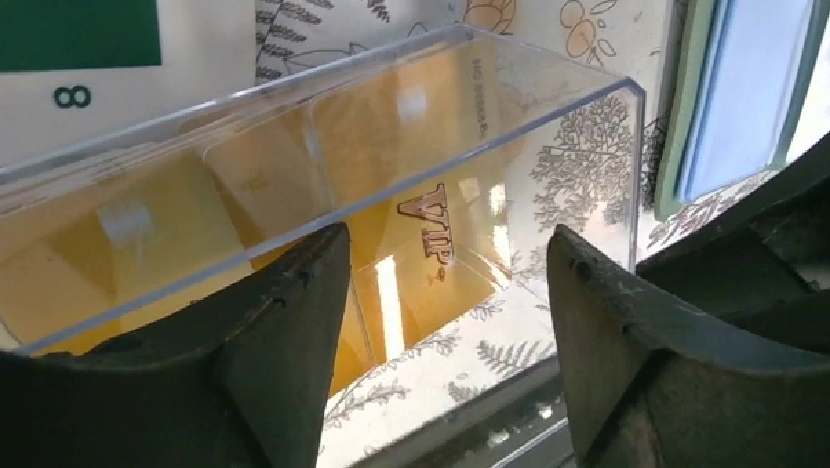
Query: Are the gripper fingertips closer than 3.5 centimetres to the box at (x=40, y=257)? Reply YES or NO.
Result: NO
